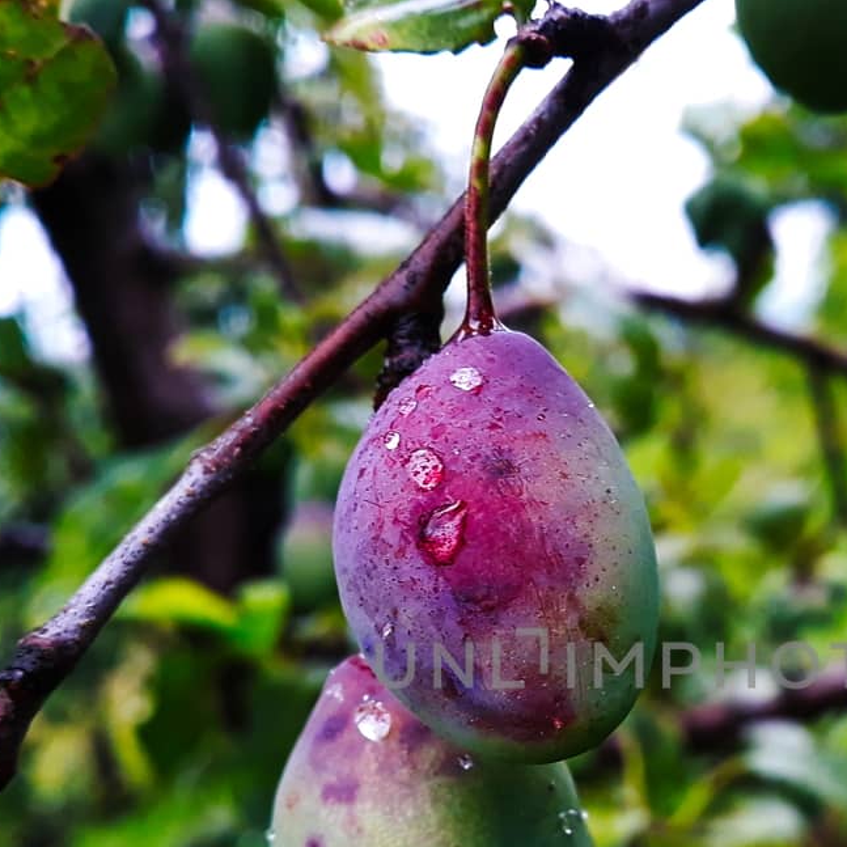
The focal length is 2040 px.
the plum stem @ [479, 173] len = 1 inch
